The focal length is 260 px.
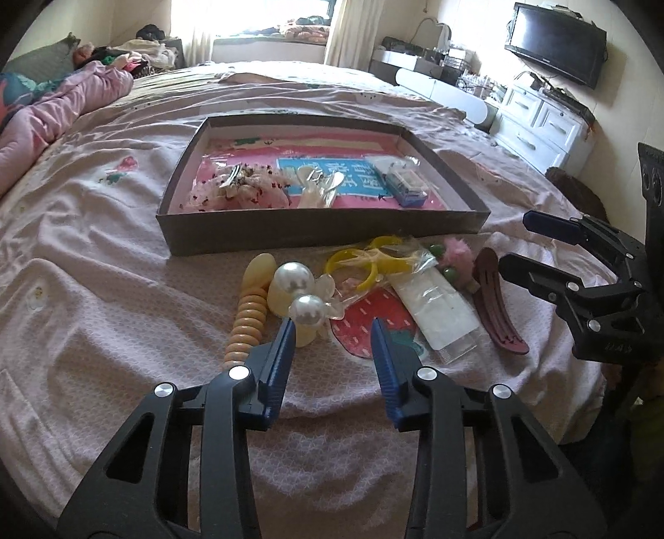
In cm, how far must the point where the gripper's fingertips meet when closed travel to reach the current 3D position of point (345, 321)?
2.7

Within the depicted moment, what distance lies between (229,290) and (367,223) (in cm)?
11.2

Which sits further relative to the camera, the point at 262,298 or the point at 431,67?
the point at 431,67

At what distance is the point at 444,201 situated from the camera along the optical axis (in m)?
0.29

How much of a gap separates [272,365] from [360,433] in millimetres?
65

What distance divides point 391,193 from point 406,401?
0.24m

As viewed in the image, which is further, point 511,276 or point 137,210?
point 137,210

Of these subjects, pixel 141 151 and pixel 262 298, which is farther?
pixel 141 151

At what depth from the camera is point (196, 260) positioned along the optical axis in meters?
0.17

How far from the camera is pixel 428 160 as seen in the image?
317 mm

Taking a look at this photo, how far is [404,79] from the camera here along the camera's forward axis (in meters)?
1.77

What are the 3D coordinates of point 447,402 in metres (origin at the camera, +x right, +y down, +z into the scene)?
(0.034, 0.040, 0.061)

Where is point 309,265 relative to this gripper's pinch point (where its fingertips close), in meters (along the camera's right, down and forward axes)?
(-0.015, -0.034, 0.052)

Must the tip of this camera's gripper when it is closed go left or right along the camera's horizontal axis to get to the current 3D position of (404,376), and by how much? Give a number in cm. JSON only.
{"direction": "right", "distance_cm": 2.4}

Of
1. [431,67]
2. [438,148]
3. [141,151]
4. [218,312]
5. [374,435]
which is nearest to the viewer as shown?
[374,435]

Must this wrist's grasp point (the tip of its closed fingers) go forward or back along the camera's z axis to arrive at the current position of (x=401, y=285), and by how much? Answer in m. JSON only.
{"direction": "forward", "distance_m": 0.044}

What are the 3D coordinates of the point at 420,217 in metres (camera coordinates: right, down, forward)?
(0.074, -0.039, 0.202)

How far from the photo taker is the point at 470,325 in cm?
14.7

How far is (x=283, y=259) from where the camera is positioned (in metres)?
0.18

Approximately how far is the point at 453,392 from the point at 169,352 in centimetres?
13.6

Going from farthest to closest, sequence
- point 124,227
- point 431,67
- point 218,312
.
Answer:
point 431,67
point 124,227
point 218,312

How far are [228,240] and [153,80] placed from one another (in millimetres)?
1480

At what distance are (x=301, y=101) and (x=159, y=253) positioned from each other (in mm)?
446

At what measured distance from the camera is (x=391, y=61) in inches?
74.02

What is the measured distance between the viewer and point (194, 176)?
234mm

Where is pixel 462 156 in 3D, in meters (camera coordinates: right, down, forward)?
(0.216, -0.177, 0.355)

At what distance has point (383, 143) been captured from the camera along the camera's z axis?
368mm
